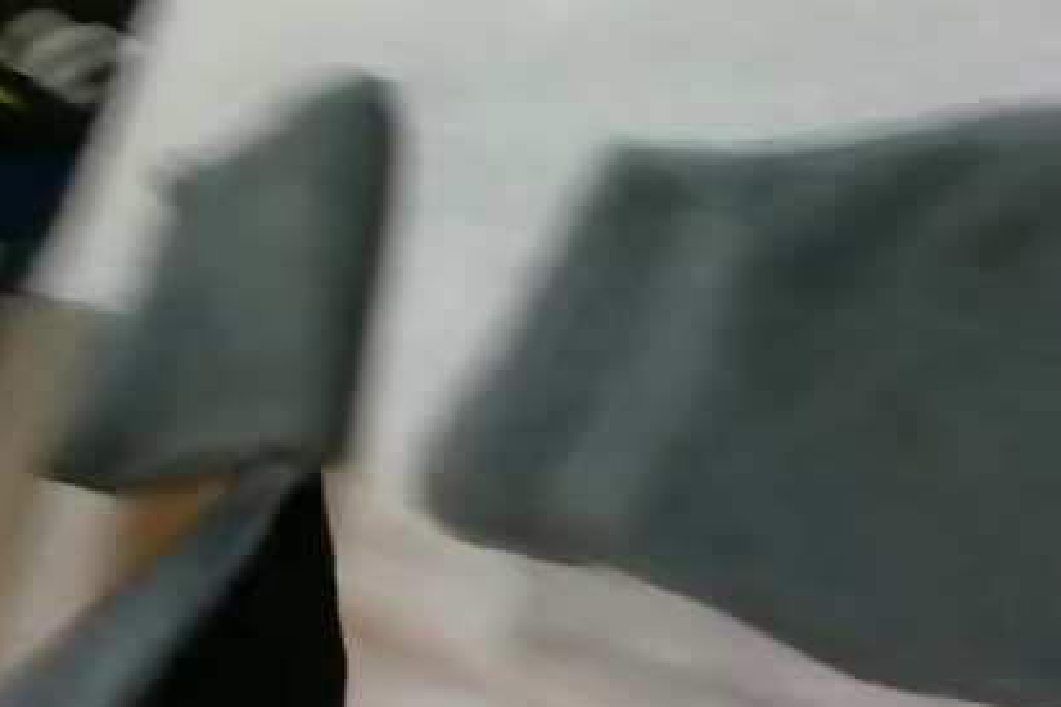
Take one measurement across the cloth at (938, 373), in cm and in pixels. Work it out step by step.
Physical span ≈ 14.7 cm
Opposite edges: (915, 132), (971, 697)
Span in the image = √((971 - 915)² + (697 - 132)²) = 568 px
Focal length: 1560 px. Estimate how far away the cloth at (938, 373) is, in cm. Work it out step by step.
Depth = focal length · physical span / span in the image = 1560 · 14.7 / 568 = 40.4 cm
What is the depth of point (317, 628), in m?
0.105
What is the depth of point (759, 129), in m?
0.463
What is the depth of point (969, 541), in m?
0.359
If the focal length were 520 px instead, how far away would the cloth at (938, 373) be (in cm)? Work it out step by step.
Depth = focal length · physical span / span in the image = 520 · 14.7 / 568 = 13.5 cm
